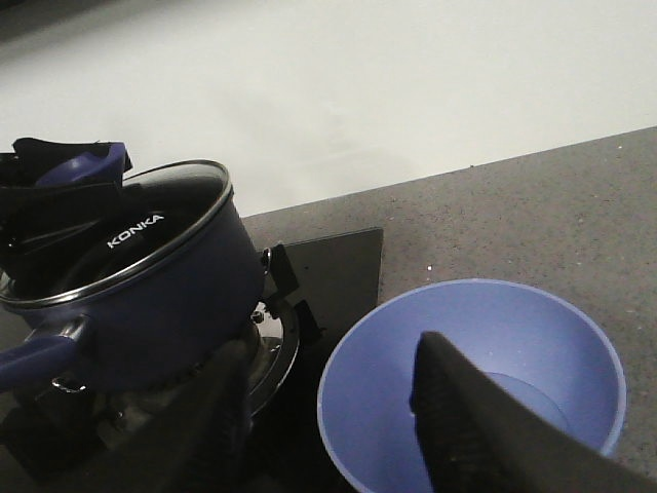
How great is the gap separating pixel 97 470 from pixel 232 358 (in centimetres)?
3.6

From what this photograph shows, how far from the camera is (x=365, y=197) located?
0.611m

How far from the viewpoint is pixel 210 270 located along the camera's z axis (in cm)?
32.8

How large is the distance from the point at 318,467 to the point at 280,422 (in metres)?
0.050

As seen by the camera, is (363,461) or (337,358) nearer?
(363,461)

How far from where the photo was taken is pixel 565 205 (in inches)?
18.83

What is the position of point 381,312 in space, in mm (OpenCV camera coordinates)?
(31, 49, 320)

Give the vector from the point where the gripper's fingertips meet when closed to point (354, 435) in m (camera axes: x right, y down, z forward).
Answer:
(0.012, 0.080, 0.165)

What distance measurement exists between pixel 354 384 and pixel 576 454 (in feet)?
0.795

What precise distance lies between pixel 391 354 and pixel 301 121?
1.132 ft

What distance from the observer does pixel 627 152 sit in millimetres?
521

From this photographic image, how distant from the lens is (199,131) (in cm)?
60.0

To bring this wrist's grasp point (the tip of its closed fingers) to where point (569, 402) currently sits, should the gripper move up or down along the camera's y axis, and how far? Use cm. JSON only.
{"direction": "down", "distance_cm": 6.0}

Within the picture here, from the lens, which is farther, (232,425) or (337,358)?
(337,358)

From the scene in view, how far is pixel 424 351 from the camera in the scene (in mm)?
103

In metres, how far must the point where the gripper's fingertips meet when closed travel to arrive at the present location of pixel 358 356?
0.197

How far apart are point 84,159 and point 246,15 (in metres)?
0.272

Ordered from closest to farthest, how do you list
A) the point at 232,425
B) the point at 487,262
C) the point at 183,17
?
the point at 232,425 → the point at 487,262 → the point at 183,17

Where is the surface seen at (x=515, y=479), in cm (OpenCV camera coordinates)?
(2.2, 3.0, 6.2)

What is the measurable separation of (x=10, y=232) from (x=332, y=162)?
37.4cm

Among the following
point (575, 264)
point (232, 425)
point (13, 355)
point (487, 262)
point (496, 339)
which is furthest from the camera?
point (487, 262)

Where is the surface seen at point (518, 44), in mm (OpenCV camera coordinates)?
(197, -202, 535)

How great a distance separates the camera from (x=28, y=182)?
1.151ft

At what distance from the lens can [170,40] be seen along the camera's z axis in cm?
54.9

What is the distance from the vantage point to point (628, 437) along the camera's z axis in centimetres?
27.9

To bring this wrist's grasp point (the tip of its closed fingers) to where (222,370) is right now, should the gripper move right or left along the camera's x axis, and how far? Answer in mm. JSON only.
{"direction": "left", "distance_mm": 22}

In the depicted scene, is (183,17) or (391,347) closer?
(391,347)
